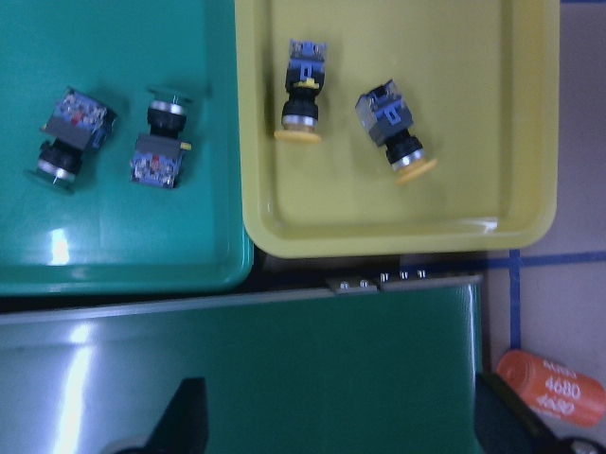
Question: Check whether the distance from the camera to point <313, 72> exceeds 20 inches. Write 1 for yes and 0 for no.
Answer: 0

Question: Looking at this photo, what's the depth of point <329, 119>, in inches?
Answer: Estimated at 14.8 inches.

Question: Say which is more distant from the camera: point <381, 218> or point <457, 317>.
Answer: Point <381, 218>.

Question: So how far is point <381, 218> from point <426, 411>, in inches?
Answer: It comes to 6.3 inches.

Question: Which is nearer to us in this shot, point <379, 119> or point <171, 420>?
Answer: Point <171, 420>, I think.

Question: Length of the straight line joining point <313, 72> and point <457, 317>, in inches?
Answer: Around 8.5 inches, point to point.

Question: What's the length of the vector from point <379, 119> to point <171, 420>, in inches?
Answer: 11.0 inches or so.

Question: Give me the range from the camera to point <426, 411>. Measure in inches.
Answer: 13.0 inches from the camera.

